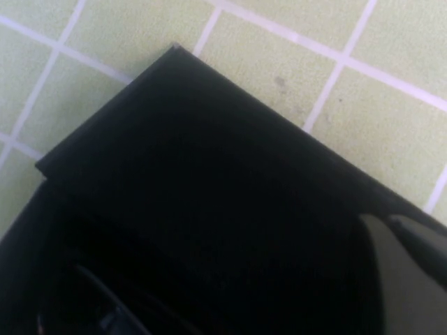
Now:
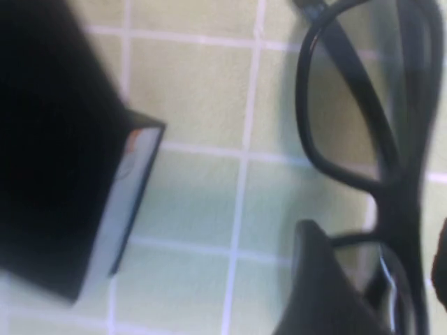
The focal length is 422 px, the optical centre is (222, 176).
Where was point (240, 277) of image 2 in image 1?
out of view
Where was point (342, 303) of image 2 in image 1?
on the gripper
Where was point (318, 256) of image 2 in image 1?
on the gripper
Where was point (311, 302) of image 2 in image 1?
on the gripper
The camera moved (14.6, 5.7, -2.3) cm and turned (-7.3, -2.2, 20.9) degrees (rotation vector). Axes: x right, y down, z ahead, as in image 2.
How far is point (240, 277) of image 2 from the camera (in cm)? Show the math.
Match in image 1: out of view, so can't triangulate
Estimated depth ≈ 17.0 cm
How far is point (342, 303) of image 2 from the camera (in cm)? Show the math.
Match in image 1: it moves with the camera, so can't triangulate
Estimated depth ≈ 7.6 cm
